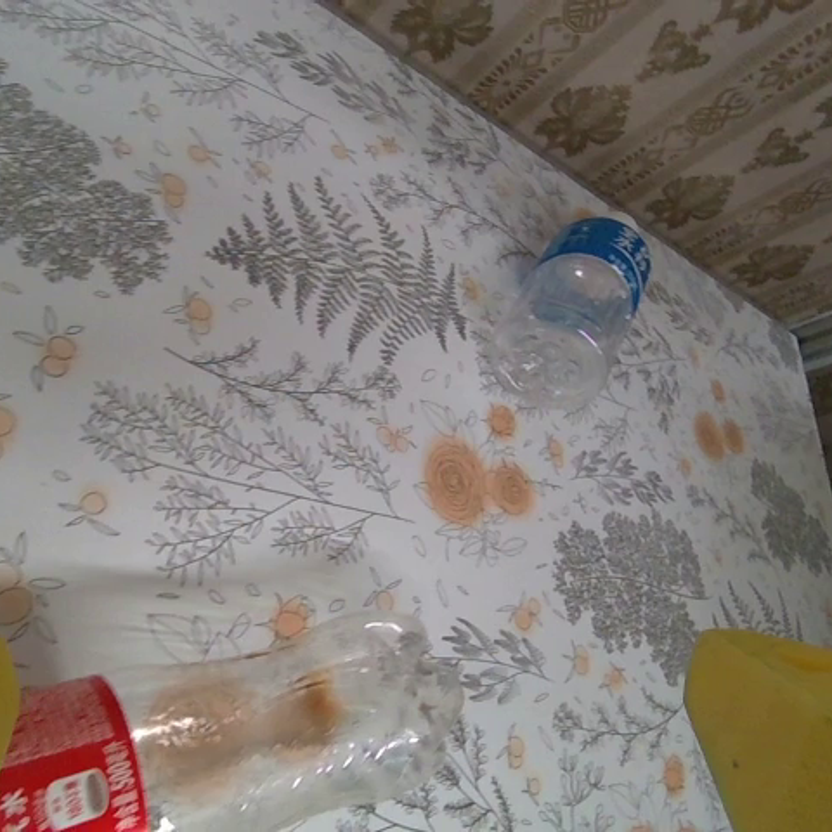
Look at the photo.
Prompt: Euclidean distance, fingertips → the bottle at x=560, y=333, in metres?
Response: 0.319 metres.

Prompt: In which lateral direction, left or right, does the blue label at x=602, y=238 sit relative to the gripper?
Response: Right.

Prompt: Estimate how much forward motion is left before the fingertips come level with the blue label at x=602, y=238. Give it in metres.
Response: 0.327 metres.

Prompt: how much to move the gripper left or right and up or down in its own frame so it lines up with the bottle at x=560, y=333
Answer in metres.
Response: Right 0.122 metres, then down 0.051 metres.

